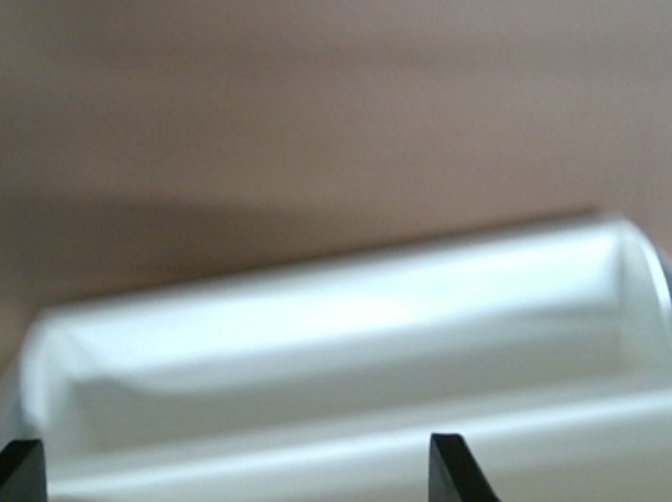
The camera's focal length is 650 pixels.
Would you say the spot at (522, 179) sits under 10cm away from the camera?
no
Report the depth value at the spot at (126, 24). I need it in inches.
about 9.3in
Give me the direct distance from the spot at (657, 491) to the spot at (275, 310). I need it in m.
about 0.154m
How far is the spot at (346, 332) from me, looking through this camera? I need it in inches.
about 11.4in
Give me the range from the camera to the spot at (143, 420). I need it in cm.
about 30.0cm
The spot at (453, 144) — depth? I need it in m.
about 0.271m
